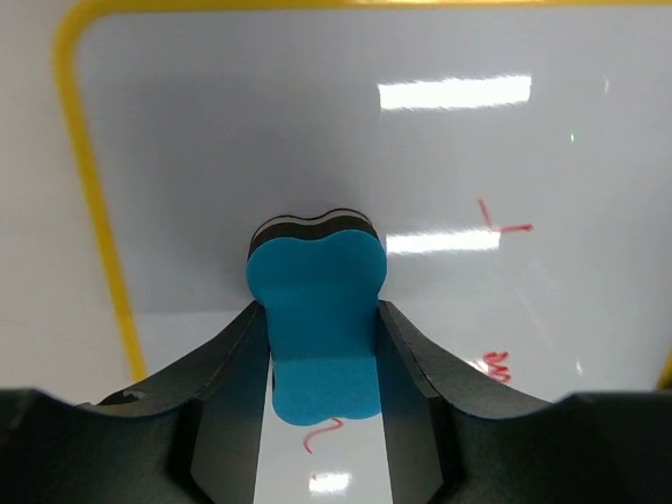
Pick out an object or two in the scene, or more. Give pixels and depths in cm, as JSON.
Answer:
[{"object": "eraser", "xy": [318, 308], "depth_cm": 13.2}, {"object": "board", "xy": [302, 146], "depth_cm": 13.5}]

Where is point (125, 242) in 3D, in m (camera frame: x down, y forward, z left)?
(-0.003, 0.144, 0.067)

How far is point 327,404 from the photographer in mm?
147

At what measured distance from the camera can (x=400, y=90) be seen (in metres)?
0.130

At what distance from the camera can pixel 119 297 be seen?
15.2cm

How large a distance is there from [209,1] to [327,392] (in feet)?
0.383

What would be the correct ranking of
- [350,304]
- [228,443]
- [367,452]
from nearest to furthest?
[228,443] < [350,304] < [367,452]

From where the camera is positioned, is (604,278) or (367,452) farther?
(367,452)

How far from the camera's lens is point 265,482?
19.6 centimetres

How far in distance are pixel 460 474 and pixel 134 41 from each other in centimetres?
12.6

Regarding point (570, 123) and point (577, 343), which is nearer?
point (570, 123)

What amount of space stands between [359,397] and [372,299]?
3.7 cm

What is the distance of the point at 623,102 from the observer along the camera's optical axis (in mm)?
135

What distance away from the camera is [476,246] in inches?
6.01

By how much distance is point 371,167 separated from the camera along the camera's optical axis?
0.139 m

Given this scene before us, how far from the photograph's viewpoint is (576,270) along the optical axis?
15.9cm

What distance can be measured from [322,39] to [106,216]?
84 millimetres

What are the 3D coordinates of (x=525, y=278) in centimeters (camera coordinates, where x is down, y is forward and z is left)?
(0.9, 15.9, -6.6)
